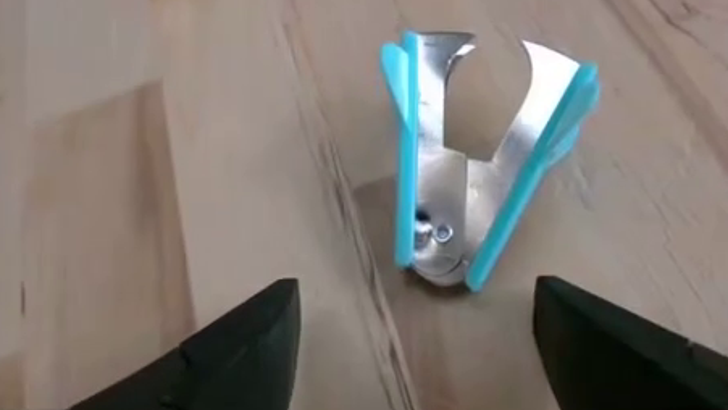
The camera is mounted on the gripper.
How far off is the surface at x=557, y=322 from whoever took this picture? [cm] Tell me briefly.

The surface at x=557, y=322 is at a depth of 9.1 cm.

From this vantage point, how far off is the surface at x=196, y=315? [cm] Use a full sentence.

Relative to the camera, the surface at x=196, y=315 sits at a depth of 10.9 cm.

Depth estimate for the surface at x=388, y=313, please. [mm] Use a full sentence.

In camera coordinates, the surface at x=388, y=313 has a depth of 102 mm.

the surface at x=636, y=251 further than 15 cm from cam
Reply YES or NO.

NO

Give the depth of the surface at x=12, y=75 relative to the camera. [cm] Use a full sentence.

The camera is separated from the surface at x=12, y=75 by 14.5 cm.

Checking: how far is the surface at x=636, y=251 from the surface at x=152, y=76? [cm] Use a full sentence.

The actual distance between the surface at x=636, y=251 and the surface at x=152, y=76 is close to 12.1 cm.

